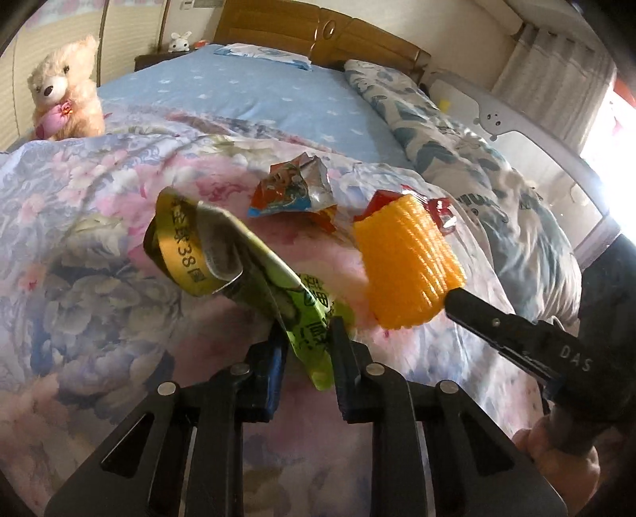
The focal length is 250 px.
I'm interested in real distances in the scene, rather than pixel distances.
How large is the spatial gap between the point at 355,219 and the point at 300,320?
0.137 metres

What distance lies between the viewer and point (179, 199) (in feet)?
0.268

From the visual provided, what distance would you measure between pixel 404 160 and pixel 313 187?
1.813 feet

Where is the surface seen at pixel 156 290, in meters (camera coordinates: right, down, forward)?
(-0.088, 0.018, 0.124)

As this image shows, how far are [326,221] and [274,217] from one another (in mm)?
41

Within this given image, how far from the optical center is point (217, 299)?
5.23 inches

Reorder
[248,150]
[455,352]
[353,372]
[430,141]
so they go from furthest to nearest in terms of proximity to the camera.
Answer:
[430,141]
[248,150]
[455,352]
[353,372]

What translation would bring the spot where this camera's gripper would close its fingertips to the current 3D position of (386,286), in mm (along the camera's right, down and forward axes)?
(48, -20, 9)

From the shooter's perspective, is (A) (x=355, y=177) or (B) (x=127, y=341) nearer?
(B) (x=127, y=341)

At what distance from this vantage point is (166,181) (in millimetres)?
181

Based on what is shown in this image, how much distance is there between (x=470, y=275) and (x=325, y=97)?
89.3 cm

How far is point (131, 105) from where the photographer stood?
400 mm

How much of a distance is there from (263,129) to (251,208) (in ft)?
1.053

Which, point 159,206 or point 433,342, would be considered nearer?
point 159,206

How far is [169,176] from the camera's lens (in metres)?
0.186

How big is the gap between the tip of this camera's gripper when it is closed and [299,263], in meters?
0.051

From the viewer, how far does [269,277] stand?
0.316ft

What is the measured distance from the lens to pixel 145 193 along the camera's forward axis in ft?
0.547

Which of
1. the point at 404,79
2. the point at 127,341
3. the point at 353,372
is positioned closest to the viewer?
the point at 353,372

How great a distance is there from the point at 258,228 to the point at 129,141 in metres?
0.206

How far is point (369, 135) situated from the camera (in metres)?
0.647

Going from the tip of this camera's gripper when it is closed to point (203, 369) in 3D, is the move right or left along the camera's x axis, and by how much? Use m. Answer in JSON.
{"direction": "left", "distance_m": 0.051}

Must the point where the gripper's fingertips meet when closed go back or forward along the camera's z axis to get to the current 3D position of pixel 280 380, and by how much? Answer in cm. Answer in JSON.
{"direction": "back", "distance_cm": 4.7}

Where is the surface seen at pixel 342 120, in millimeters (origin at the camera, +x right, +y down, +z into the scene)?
(111, -434, 664)

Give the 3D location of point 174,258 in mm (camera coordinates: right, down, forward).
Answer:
(-50, -1, 84)

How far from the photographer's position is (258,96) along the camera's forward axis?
618mm

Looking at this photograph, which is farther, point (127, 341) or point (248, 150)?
point (248, 150)
